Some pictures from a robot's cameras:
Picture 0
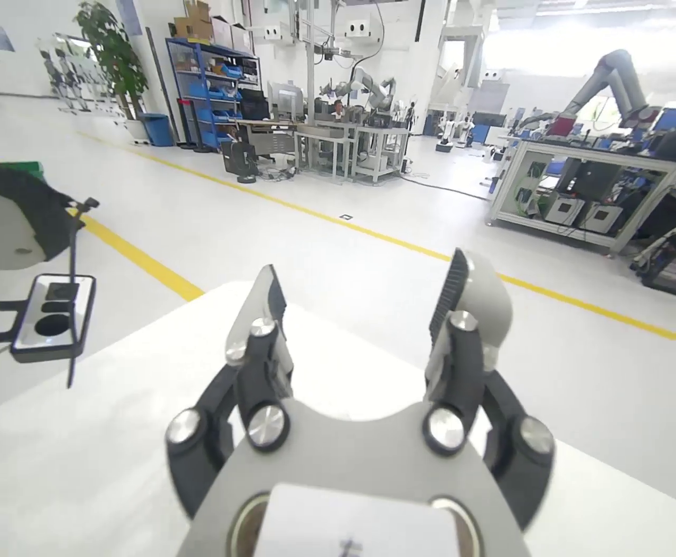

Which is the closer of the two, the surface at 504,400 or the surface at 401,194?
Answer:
surface at 504,400
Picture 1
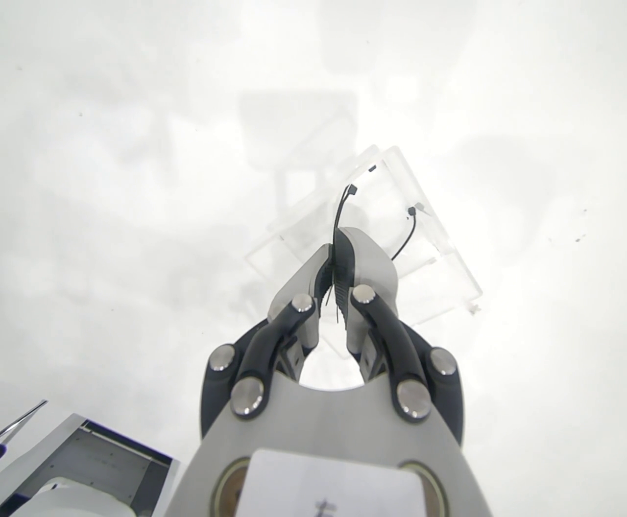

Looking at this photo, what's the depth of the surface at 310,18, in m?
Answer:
0.11
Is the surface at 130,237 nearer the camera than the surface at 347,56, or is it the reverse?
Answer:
surface at 347,56
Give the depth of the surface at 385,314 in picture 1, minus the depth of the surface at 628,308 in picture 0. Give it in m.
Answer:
-1.56
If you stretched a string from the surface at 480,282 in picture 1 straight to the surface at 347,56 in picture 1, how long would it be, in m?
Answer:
0.17
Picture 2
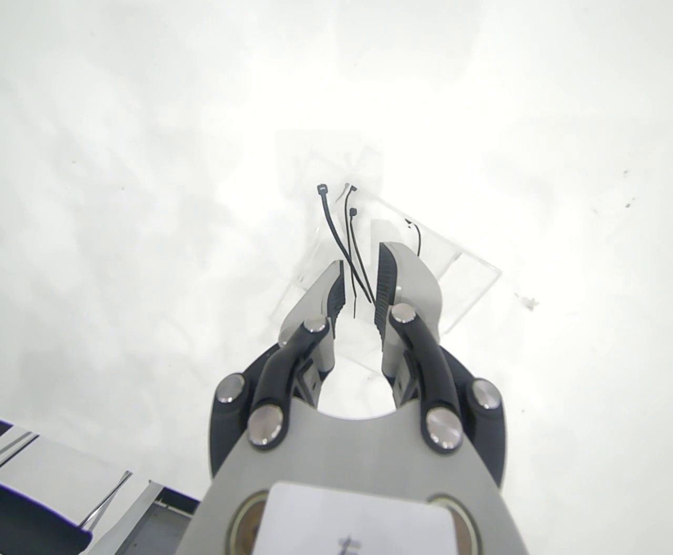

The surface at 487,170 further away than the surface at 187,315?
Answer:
No.
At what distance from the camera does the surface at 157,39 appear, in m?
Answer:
0.13
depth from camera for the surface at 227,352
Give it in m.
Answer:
0.20
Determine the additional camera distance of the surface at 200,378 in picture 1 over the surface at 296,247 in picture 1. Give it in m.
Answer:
0.06
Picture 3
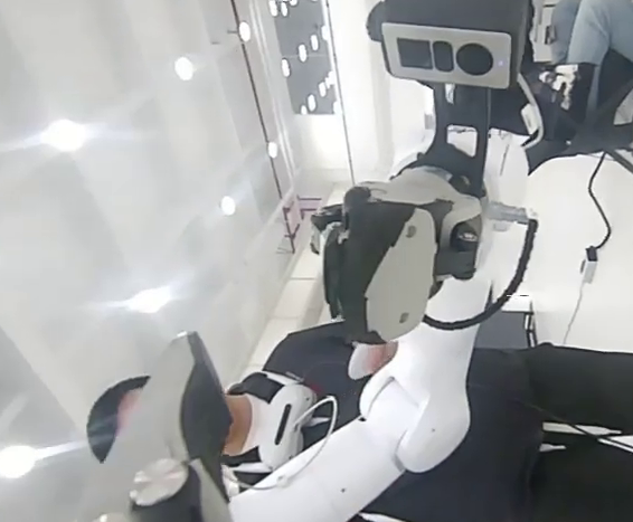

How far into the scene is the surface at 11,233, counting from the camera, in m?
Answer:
4.62
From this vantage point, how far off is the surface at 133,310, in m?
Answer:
5.48
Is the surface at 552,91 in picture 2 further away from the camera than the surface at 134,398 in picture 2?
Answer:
No.
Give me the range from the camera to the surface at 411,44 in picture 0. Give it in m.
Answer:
5.39
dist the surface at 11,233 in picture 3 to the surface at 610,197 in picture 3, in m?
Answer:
4.43
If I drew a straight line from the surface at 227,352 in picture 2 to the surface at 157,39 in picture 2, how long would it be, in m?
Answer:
0.21
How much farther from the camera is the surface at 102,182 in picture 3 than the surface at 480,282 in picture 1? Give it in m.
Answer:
5.10
